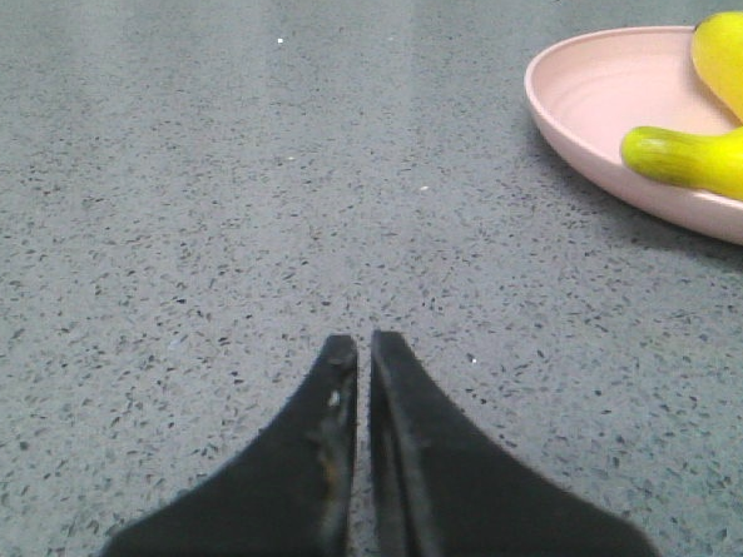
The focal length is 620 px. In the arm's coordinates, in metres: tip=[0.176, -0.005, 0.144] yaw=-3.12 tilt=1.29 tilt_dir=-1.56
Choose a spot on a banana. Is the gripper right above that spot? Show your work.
Banana: pixel (727, 40)
Going straight down, the gripper lands at: (348, 518)
Gap right in the image ≈ 0.174 m
Gap up in the image ≈ 0.215 m
Image right, in the arm's axes = (cos(yaw), sin(yaw)) = (cos(-3.12), sin(-3.12)) = (-1.000, -0.022)
Image up, in the arm's axes = (-sin(yaw), cos(yaw)) = (0.022, -1.000)
Move = gap right * image right + gap up * image up = 0.174 * (-1.000, -0.022) + 0.215 * (0.022, -1.000) = (-0.169, -0.219) m
New position = tip + move = (0.176, -0.005) + (-0.169, -0.219) = (0.007, -0.224) m
Distance to move = sqrt((-0.169)^2 + (-0.219)^2) = 0.277 m
Lined up (within 0.02 m)? 0.277 >= 0.02, so no
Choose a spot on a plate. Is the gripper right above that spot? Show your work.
Plate: pixel (599, 84)
Going straight down, the gripper lands at: (348, 518)
Gap right in the image ≈ 0.128 m
Gap up in the image ≈ 0.234 m
Image right, in the arm's axes = (cos(yaw), sin(yaw)) = (cos(-3.12), sin(-3.12)) = (-1.000, -0.022)
Image up, in the arm's axes = (-sin(yaw), cos(yaw)) = (0.022, -1.000)
Move = gap right * image right + gap up * image up = 0.128 * (-1.000, -0.022) + 0.234 * (0.022, -1.000) = (-0.123, -0.237) m
New position = tip + move = (0.176, -0.005) + (-0.123, -0.237) = (0.053, -0.242) m
Distance to move = sqrt((-0.123)^2 + (-0.237)^2) = 0.267 m
Lined up (within 0.02 m)? 0.267 >= 0.02, so no
